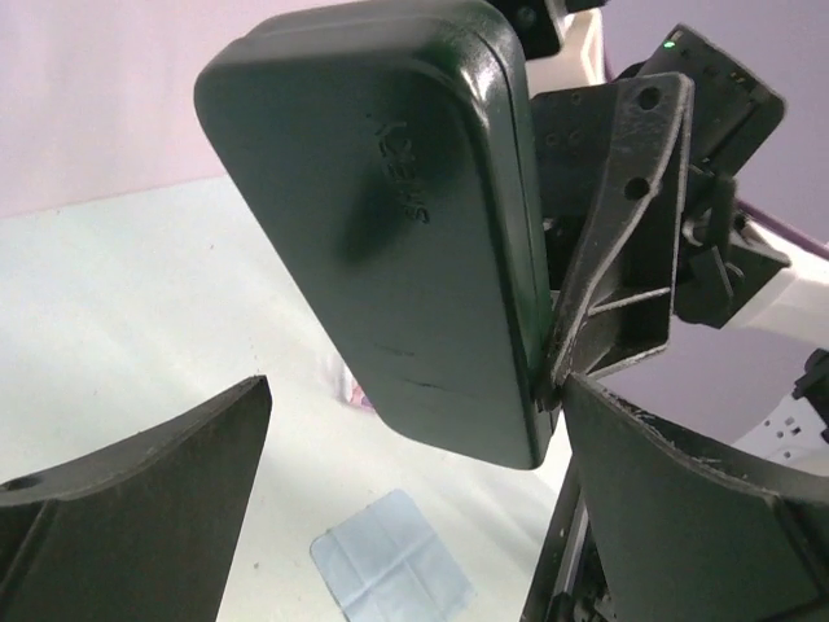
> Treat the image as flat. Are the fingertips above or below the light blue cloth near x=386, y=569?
above
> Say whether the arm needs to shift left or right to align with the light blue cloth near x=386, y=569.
left
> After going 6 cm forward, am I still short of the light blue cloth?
no
